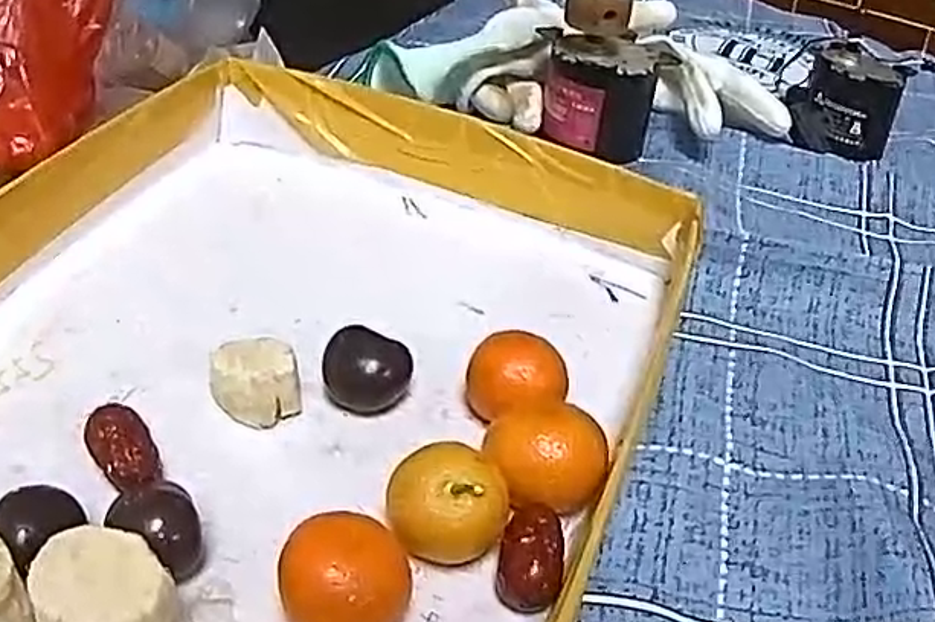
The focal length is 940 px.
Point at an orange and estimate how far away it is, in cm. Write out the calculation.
Location: (343, 567)
Edges: (278, 579), (411, 579)
Apparent size = 411 - 278 = 133 px
Actual size ≈ 3.3 cm
Depth = focal length × actual size / apparent size = 940 × 3.3 / 133 = 23.3 cm
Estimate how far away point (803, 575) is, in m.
0.280
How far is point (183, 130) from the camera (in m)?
0.393
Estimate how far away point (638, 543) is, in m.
0.287
